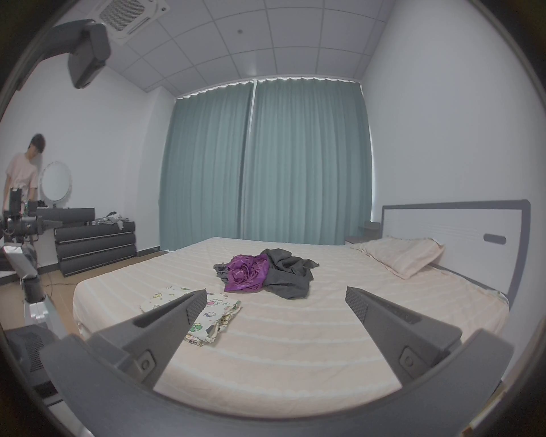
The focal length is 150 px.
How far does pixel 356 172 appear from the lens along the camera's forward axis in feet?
5.698

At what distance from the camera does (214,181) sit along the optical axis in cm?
200.7

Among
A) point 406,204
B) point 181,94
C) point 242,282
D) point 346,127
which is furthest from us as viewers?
point 181,94

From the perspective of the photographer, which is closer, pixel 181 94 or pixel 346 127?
pixel 346 127

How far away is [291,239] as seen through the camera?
6.228 feet

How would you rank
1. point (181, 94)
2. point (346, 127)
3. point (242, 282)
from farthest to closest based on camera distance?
point (181, 94)
point (346, 127)
point (242, 282)

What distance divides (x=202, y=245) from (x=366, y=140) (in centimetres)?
240.6

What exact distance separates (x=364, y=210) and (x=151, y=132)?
11.326ft

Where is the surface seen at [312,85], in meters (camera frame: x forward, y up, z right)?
(1.733, 2.051, 0.611)

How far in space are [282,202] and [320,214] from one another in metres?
0.505

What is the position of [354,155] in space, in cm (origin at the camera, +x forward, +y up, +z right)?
(172.2, 84.4, 109.7)

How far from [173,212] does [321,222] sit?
90.27 inches

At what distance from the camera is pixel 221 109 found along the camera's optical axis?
1.933 m

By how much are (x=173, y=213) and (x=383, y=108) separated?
335.4cm

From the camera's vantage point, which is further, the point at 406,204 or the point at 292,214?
the point at 292,214

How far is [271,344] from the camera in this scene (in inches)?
12.28

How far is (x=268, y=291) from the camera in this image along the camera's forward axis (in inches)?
23.36

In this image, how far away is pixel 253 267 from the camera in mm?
658

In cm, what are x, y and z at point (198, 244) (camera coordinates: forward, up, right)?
(134.0, -24.9, -72.0)

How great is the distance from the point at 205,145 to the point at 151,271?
6.545 ft

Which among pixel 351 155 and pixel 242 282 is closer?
pixel 242 282

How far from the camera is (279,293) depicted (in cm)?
55.6

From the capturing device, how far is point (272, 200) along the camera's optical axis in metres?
1.894
